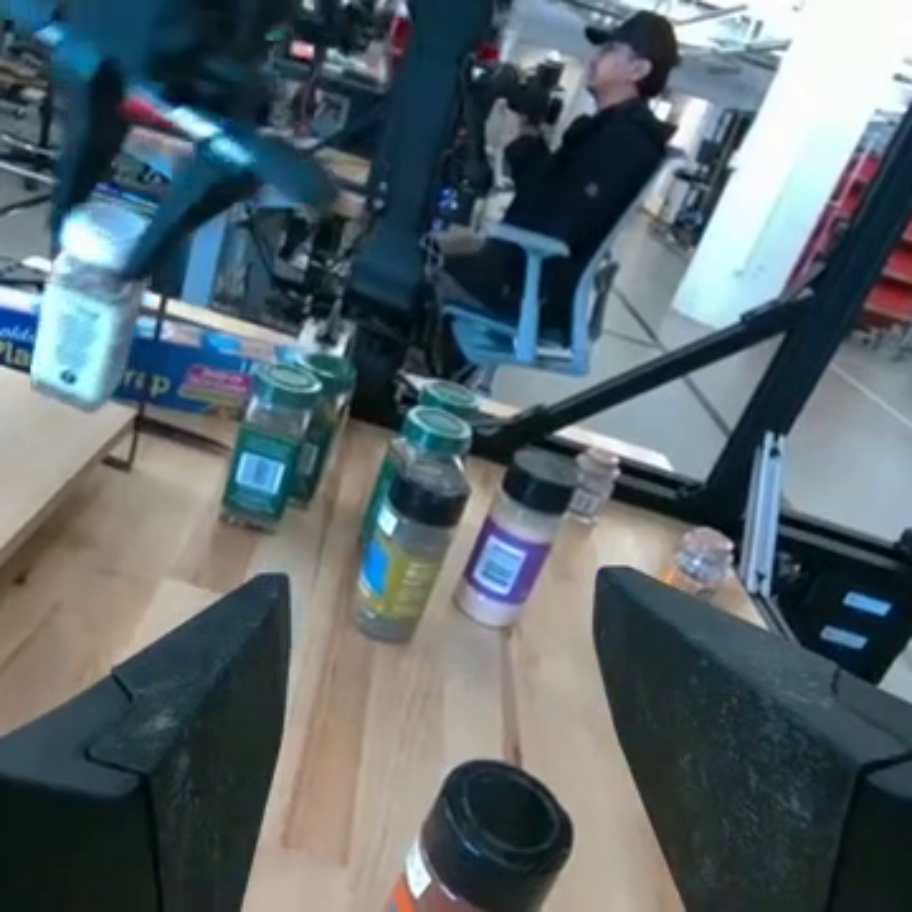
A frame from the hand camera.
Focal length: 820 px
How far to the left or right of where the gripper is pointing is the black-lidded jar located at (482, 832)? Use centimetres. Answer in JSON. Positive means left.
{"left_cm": -2.8}
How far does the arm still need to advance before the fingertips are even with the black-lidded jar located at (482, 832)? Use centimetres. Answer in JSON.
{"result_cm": 10.3}
